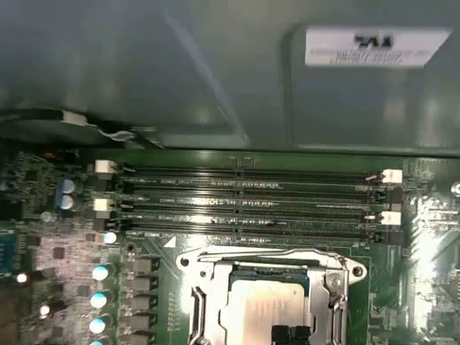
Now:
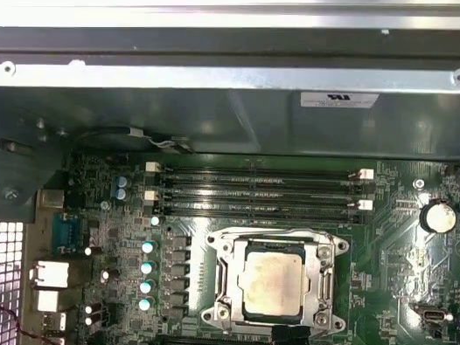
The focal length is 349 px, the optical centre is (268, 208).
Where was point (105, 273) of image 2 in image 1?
[44, 307]
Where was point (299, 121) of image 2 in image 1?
[302, 96]
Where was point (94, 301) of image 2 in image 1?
[32, 342]
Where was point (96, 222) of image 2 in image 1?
[36, 238]
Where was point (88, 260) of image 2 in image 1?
[26, 289]
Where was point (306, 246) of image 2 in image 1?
[310, 272]
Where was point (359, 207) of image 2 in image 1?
[383, 221]
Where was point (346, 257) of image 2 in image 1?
[363, 286]
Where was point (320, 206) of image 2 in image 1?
[329, 219]
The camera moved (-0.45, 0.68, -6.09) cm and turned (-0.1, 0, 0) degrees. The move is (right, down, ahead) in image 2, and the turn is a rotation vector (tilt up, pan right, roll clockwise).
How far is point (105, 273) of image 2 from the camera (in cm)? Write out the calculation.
In image 1: (44, 307)
Lens distortion: small
Corrected for the turn = (44, 307) rotated by (0.1, 0, 0) degrees = (44, 306)
Parallax in x = 44 − 105 = -61 px
Pixels from centre = 44 − 268 = -224 px
Depth = (focal length × move right − pixels from centre × move ahead) / parallax = (349 × (-0.45) − (-224) × (-6.09)) / (-61) = (-157.05 − 1364.16) / (-61) = -1521.21 / (-61) = 24.9 cm
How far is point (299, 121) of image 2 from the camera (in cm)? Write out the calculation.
In image 1: (302, 96)
Lens distortion: small
Corrected for the turn = (302, 96) rotated by (0.1, 0, 0) degrees = (302, 95)
Parallax in y = 95 − 121 = -26 px
Pixels from centre = 95 − 208 = -113 px
Depth = (focal length × move down − pixels from centre × move ahead) / parallax = (349 × 0.68 − (-113) × (-6.09)) / (-26) = (237.32 − 688.17) / (-26) = -450.85 / (-26) = 17.3 cm
